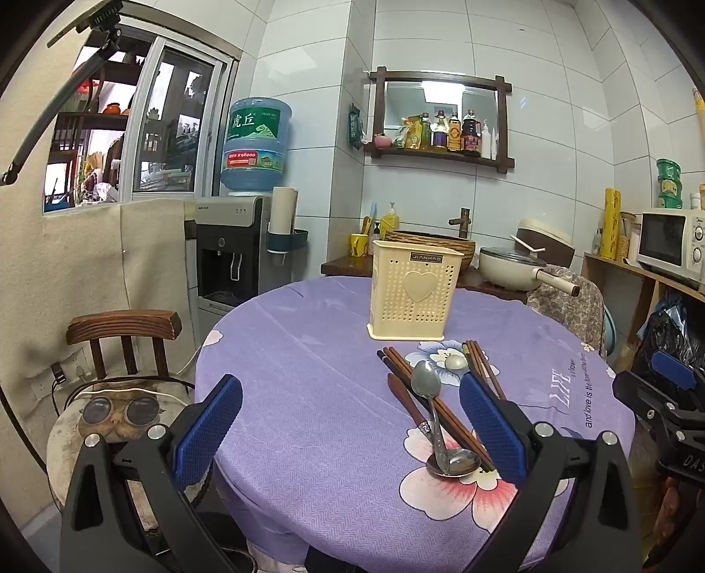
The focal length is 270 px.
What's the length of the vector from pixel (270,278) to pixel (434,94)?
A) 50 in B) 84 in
A)
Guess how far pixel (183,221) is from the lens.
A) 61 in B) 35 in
B)
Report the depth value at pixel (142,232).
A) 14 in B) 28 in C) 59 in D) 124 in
B)
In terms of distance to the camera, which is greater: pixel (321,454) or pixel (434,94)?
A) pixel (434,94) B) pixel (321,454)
A)
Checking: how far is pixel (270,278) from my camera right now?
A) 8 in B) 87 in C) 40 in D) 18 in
C)
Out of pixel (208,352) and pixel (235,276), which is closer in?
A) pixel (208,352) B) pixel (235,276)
A)
